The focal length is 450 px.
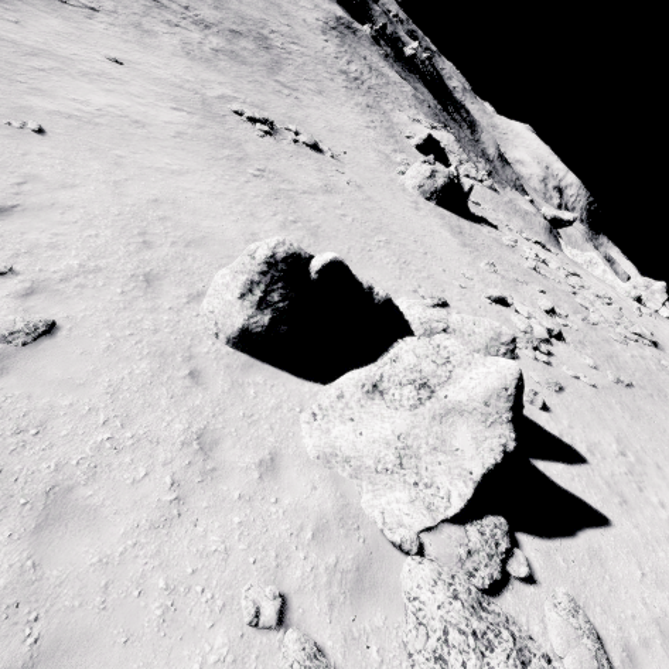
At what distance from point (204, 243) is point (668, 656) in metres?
12.0

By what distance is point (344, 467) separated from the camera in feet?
26.2

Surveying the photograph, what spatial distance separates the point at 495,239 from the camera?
29397 mm

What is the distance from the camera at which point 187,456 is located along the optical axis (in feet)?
22.7

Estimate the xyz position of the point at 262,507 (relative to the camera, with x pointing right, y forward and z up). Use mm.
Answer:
(-1073, 6876, -2487)

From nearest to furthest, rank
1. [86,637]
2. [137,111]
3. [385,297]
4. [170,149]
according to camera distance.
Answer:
1. [86,637]
2. [385,297]
3. [170,149]
4. [137,111]

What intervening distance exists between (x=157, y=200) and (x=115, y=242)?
2.93 meters

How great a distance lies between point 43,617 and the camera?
485 centimetres

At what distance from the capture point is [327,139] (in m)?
30.5

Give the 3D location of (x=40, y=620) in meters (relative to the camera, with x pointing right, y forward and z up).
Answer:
(-3.03, 4.82, -2.90)

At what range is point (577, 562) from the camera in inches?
344

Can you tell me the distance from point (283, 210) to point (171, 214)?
483 cm

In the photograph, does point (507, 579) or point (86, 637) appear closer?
point (86, 637)

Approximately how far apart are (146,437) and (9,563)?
217 centimetres

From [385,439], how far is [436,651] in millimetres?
3030

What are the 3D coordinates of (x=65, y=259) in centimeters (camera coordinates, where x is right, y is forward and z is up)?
(-544, 880, 154)

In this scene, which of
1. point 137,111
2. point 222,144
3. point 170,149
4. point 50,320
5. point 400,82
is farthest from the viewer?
point 400,82

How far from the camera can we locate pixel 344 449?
813 cm

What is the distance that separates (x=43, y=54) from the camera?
16363mm

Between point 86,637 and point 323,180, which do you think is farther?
point 323,180

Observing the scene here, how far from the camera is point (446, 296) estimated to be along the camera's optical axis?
16.3 metres

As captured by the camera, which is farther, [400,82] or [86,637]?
[400,82]

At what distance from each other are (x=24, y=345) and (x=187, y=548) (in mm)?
4036
